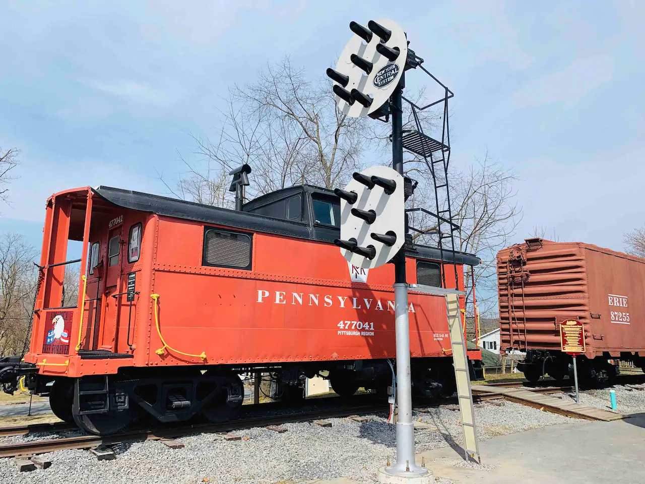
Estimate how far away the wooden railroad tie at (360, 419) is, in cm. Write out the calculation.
Edges: (350, 418), (369, 420)
Actual span ~ 33.4 cm
Apparent span = sqrt((369 - 350)**2 + (420 - 418)**2) = 19 px
Focal length ~ 480 px
Depth = focal length * actual span / apparent span = 480 * 33.4 / 19 = 843.8 cm
